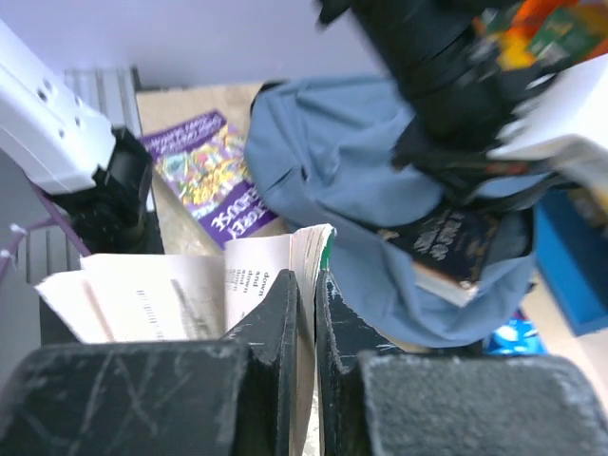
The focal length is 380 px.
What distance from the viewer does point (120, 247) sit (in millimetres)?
384

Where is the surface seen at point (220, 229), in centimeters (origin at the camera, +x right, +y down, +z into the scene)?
(-10.7, -0.5, 44.3)

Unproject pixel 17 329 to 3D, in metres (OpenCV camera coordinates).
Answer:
(-0.295, 0.095, 0.370)

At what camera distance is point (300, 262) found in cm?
13.9

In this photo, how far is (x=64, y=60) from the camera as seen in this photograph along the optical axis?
53.0 cm

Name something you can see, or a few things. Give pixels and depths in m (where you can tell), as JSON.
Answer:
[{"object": "purple book", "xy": [209, 176], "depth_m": 0.479}, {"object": "open paperback", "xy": [261, 271]}]

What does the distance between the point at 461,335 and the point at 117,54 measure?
0.602 metres

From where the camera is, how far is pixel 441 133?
0.773 ft

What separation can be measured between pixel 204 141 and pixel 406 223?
0.975 feet

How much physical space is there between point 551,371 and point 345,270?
14.95 inches

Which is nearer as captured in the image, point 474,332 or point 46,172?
point 46,172

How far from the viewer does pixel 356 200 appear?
395mm

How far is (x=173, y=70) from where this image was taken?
0.586 m

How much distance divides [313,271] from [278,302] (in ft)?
0.086

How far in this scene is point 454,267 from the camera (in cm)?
40.6

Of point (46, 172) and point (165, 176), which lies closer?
point (46, 172)

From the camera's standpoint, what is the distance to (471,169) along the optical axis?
0.777 feet
